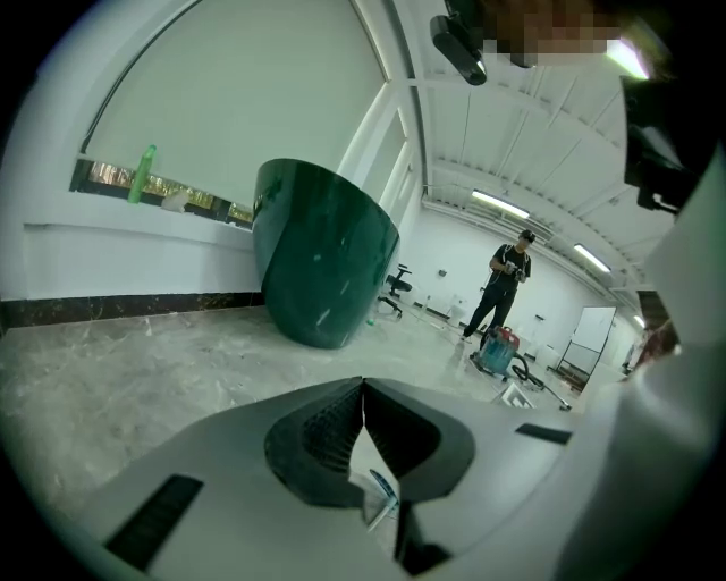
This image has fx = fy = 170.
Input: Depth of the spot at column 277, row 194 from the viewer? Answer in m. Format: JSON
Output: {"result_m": 0.45}
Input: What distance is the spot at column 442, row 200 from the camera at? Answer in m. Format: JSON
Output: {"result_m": 4.08}
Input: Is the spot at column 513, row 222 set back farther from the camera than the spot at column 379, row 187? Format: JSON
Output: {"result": true}
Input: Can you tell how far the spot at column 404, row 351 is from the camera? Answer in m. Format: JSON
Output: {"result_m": 1.23}
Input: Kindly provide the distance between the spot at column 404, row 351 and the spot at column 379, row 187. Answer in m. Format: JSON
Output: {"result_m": 2.08}
